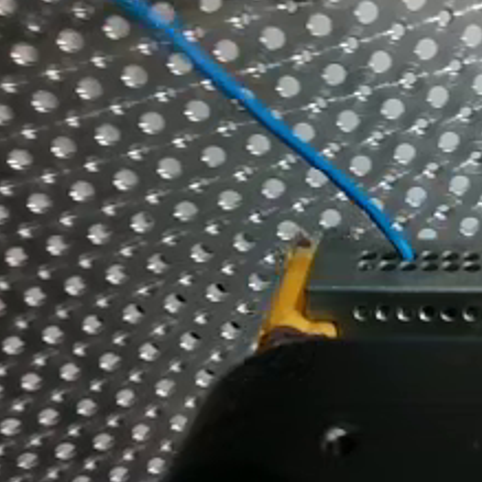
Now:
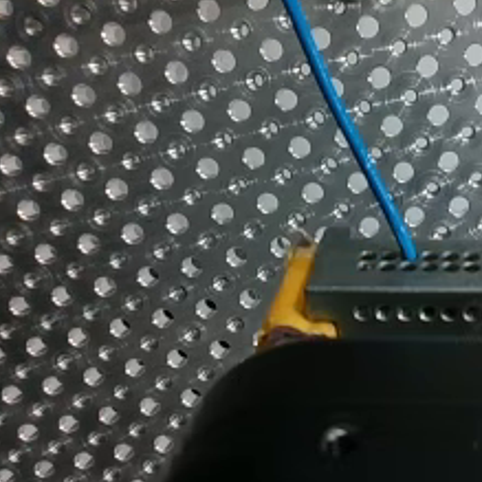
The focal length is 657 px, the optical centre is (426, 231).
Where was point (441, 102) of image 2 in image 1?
[394, 96]
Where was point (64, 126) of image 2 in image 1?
[28, 132]
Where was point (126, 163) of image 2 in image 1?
[90, 166]
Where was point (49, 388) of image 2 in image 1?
[29, 384]
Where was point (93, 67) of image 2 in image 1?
[53, 73]
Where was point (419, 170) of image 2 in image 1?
[376, 163]
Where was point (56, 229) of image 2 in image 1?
[26, 232]
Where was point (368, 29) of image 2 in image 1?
[321, 27]
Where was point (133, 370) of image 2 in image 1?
[108, 364]
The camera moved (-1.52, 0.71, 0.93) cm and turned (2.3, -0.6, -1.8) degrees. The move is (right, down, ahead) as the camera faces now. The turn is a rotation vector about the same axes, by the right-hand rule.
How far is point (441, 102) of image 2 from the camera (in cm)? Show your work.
Match in image 1: (394, 96)
Lens distortion: small
Corrected for the turn = (394, 96) rotated by (-2.3, 0.6, 1.8) degrees = (405, 123)
Parallax in x = 405 - 441 = -36 px
Pixels from centre = 405 - 426 = -21 px
Depth = (focal length · move right - pixels from centre · move ahead) / parallax = (657 · (-1.52) - (-21) · 0.93) / (-36) = (-998.64 - (-19.53)) / (-36) = -979.11 / (-36) = 27.2 cm
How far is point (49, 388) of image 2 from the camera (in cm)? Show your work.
Match in image 1: (29, 384)
Lens distortion: small
Corrected for the turn = (29, 384) rotated by (-2.3, 0.6, 1.8) degrees = (29, 398)
Parallax in x = 29 - 49 = -20 px
Pixels from centre = 29 - 426 = -397 px
Depth = (focal length · move right - pixels from centre · move ahead) / parallax = (657 · (-1.52) - (-397) · 0.93) / (-20) = (-998.64 - (-369.21)) / (-20) = -629.43 / (-20) = 31.5 cm
